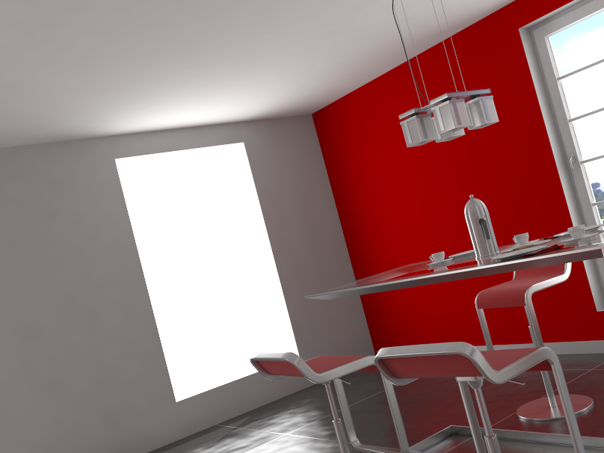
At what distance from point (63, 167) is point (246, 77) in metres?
1.67

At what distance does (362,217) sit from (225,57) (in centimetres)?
264

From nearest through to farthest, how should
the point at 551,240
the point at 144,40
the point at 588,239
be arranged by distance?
1. the point at 588,239
2. the point at 551,240
3. the point at 144,40

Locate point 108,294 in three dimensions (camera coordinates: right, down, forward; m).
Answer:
(-1.57, 0.55, 5.31)

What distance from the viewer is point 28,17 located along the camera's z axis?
10.0 ft

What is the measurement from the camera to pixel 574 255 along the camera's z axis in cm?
227

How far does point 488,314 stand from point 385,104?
6.74 feet

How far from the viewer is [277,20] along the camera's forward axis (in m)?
3.95

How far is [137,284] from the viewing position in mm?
5463

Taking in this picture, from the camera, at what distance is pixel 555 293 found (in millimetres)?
4999

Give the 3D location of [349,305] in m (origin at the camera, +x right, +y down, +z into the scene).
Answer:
(0.48, 0.80, 6.69)

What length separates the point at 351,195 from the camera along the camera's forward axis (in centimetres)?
660

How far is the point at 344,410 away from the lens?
3098 millimetres

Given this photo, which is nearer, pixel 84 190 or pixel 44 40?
pixel 44 40

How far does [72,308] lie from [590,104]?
410 centimetres

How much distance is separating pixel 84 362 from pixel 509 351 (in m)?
3.82

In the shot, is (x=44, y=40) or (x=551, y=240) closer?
(x=551, y=240)

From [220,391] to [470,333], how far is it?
2.22 m

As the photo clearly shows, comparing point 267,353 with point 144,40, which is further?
point 144,40

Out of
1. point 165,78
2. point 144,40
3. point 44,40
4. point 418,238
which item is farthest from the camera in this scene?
point 418,238

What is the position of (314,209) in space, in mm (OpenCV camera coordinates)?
(123, -168, 6661)

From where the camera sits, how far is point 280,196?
6455 millimetres

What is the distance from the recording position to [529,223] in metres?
5.07
